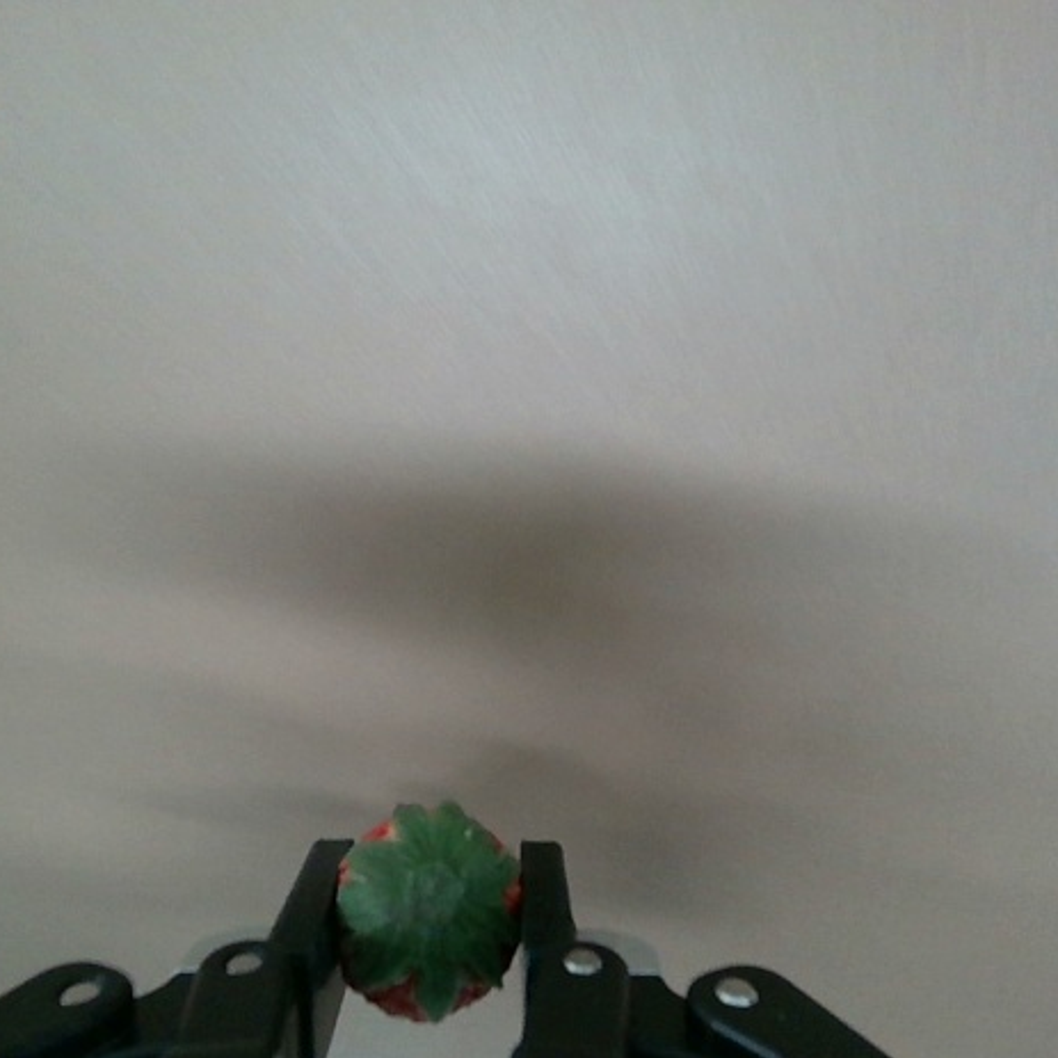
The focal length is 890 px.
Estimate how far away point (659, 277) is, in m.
0.17
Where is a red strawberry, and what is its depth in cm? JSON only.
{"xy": [428, 901], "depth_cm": 13.3}
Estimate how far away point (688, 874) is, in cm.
19.9
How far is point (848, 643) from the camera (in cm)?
18.5
